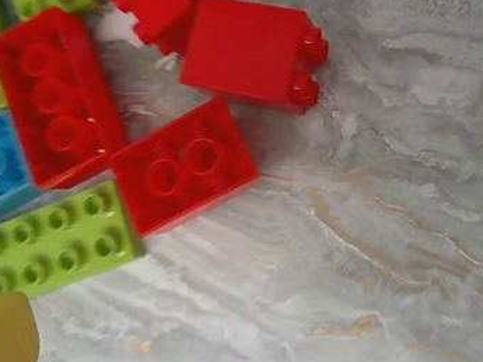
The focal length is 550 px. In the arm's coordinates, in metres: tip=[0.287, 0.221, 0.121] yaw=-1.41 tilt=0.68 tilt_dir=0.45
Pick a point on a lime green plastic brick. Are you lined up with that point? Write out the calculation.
Lime green plastic brick: at (76, 238)
Spot straight below the gripper: (369, 263)
Error right in the image ≈ -0.111 m
Error up in the image ≈ 0.010 m
Image right, in the arm's axes = (cos(yaw), sin(yaw)) = (cos(-1.41), sin(-1.41)) = (0.160, -0.987)
Image up, in the arm's axes = (-sin(yaw), cos(yaw)) = (0.987, 0.160)
Move = error right × image right + error up × image up = -0.111 × (0.160, -0.987) + 0.010 × (0.987, 0.160) = (-0.008, 0.111) m
Target = tip + move = (0.287, 0.221) + (-0.008, 0.111) = (0.279, 0.332) m
Distance to move = √((-0.008)² + 0.111²) = 0.111 m
Lined up (within 0.02 m)? 0.111 ≥ 0.02, so no
